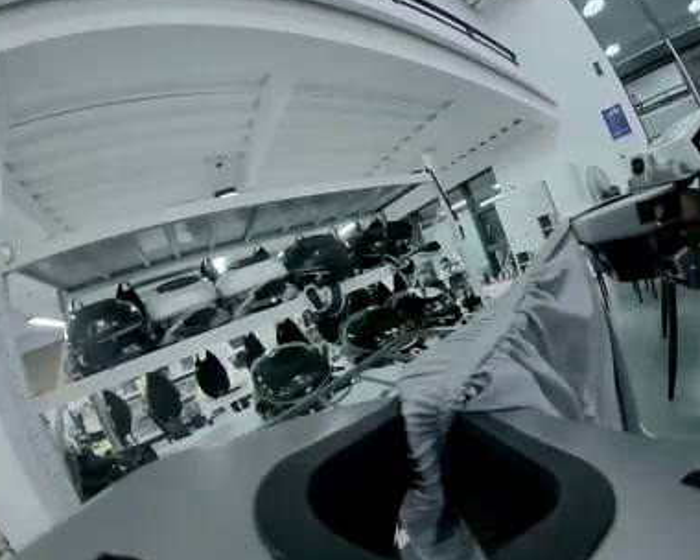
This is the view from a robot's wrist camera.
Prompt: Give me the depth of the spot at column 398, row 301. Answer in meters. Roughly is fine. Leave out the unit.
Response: 1.6

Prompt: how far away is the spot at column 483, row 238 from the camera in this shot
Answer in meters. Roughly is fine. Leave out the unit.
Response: 5.0

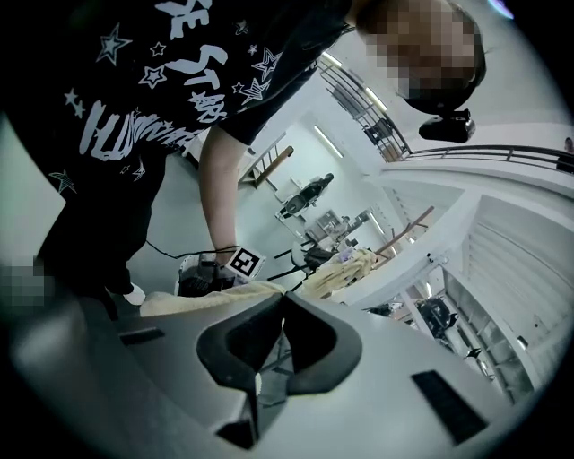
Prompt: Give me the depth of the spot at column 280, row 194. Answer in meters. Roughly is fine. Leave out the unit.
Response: 4.1

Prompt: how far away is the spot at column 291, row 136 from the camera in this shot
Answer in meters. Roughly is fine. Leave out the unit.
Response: 3.7

